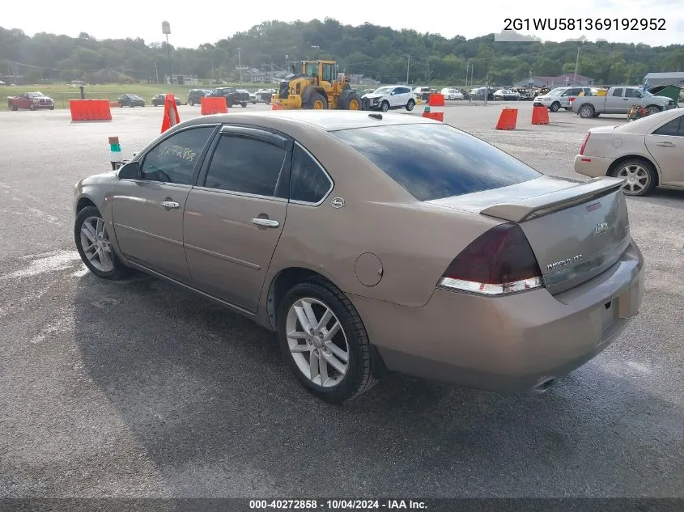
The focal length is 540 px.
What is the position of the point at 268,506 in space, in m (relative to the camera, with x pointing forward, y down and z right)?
(2.32, 1.08, -0.32)

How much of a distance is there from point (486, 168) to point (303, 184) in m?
1.15

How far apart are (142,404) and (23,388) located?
0.77m

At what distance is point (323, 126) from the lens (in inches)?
129

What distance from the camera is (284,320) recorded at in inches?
125

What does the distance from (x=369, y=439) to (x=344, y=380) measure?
0.33 m

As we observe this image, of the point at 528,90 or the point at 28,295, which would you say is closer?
the point at 28,295

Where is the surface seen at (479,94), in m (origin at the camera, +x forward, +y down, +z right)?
(58.50, -17.60, 14.96)

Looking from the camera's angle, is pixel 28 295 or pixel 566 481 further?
pixel 28 295

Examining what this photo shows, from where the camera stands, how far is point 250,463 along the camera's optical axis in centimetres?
257

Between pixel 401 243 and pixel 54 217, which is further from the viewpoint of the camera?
pixel 54 217

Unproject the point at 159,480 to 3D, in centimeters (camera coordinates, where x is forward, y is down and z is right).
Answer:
(245, 103, -83)

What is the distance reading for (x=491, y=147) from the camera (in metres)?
3.79

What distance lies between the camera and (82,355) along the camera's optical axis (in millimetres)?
3586

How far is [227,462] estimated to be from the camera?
2.57 meters

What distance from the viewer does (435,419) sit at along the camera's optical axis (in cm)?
293

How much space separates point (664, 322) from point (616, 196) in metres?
1.69

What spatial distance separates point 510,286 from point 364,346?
81cm

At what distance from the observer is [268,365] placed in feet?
11.5

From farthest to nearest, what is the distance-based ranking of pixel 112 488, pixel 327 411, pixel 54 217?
pixel 54 217 → pixel 327 411 → pixel 112 488

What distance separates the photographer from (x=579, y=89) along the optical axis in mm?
37312

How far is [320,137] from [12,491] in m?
2.31

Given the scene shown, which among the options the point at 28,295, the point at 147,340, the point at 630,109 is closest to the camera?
the point at 147,340
